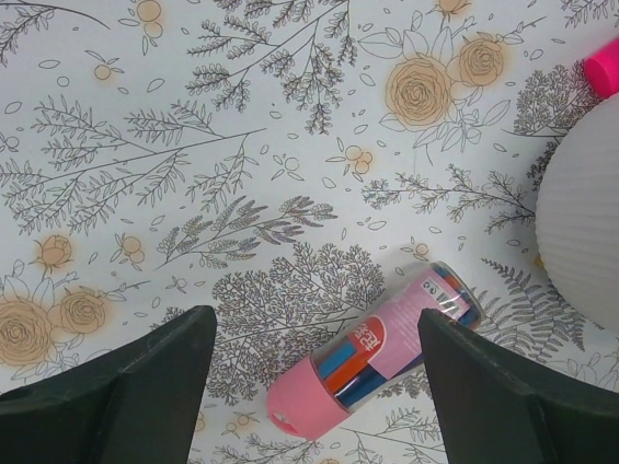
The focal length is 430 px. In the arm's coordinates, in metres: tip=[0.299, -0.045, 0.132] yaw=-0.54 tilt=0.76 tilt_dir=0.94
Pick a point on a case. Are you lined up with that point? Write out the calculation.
Case: pixel (373, 349)
Going straight down, the gripper lands at: (302, 271)
Error right in the image: about 0.037 m
Error up in the image: about -0.038 m
Image right, in the arm's axes = (cos(yaw), sin(yaw)) = (cos(-0.54), sin(-0.54)) = (0.858, -0.514)
Image up, in the arm's axes = (-sin(yaw), cos(yaw)) = (0.514, 0.858)
Move = error right * image right + error up * image up = 0.037 * (0.858, -0.514) + (-0.038) * (0.514, 0.858) = (0.012, -0.052) m
Goal = tip + move = (0.299, -0.045) + (0.012, -0.052) = (0.311, -0.097) m
Distance to move = sqrt(0.012^2 + (-0.052)^2) = 0.053 m
Lined up (within 0.02 m)? 0.053 >= 0.02, so no
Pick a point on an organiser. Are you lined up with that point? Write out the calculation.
Organiser: pixel (592, 218)
Going straight down, the gripper lands at: (302, 271)
Error right in the image: about 0.130 m
Error up in the image: about 0.034 m
Image right, in the arm's axes = (cos(yaw), sin(yaw)) = (cos(-0.54), sin(-0.54)) = (0.858, -0.514)
Image up, in the arm's axes = (-sin(yaw), cos(yaw)) = (0.514, 0.858)
Move = error right * image right + error up * image up = 0.130 * (0.858, -0.514) + 0.034 * (0.514, 0.858) = (0.129, -0.038) m
Goal = tip + move = (0.299, -0.045) + (0.129, -0.038) = (0.428, -0.083) m
Distance to move = sqrt(0.129^2 + (-0.038)^2) = 0.134 m
Lined up (within 0.02 m)? 0.134 >= 0.02, so no
